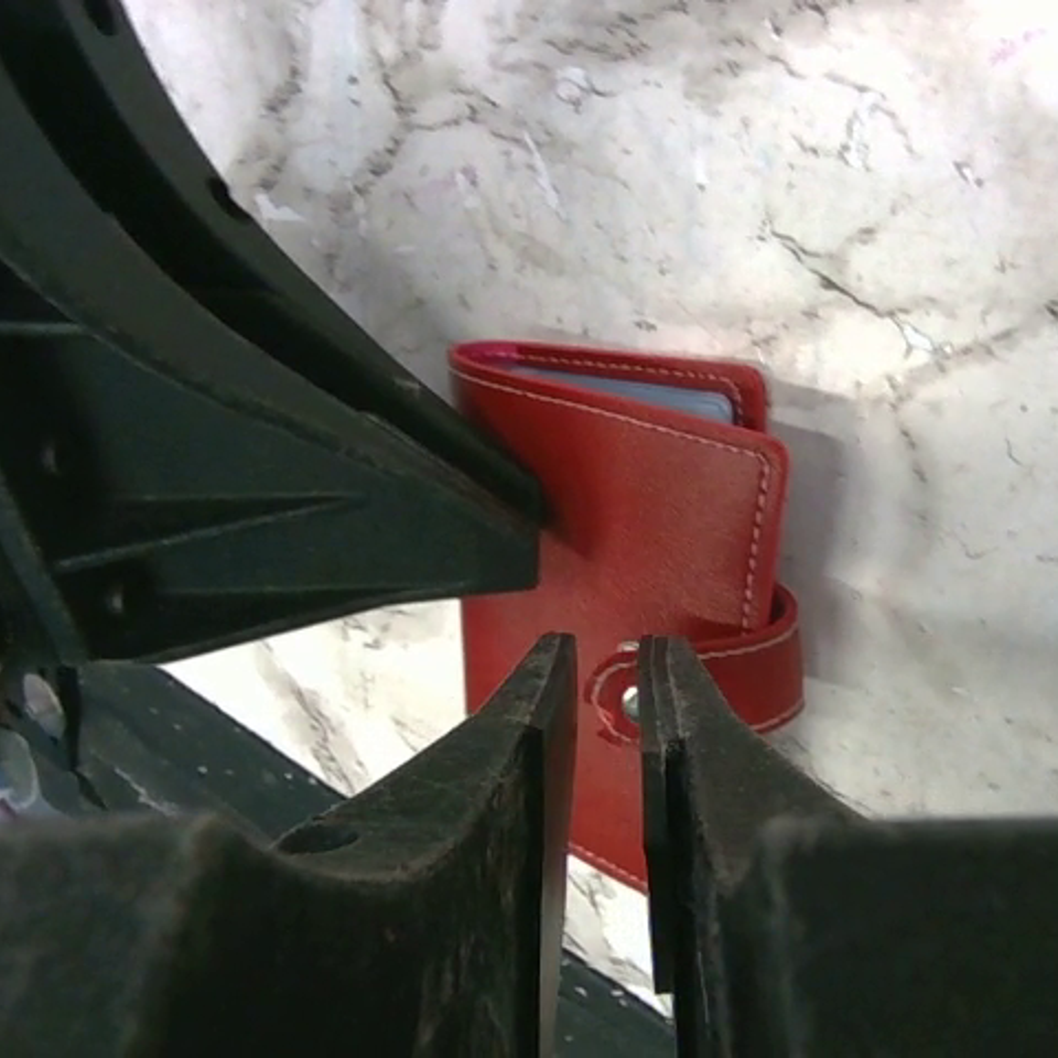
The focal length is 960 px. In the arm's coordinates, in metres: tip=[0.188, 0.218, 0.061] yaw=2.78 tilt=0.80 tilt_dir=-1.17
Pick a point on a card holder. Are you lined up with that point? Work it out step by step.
Card holder: at (664, 479)
Going straight down, the gripper lands at: (713, 592)
Error right in the image ≈ -0.011 m
Error up in the image ≈ 0.020 m
Image right, in the arm's axes = (cos(yaw), sin(yaw)) = (cos(2.78), sin(2.78)) = (-0.935, 0.354)
Image up, in the arm's axes = (-sin(yaw), cos(yaw)) = (-0.354, -0.935)
Move = error right * image right + error up * image up = -0.011 * (-0.935, 0.354) + 0.020 * (-0.354, -0.935) = (0.003, -0.023) m
Goal = tip + move = (0.188, 0.218) + (0.003, -0.023) = (0.191, 0.195) m
Length of the move = sqrt(0.003^2 + (-0.023)^2) = 0.023 m
Lined up (within 0.02 m)? 0.023 >= 0.02, so no
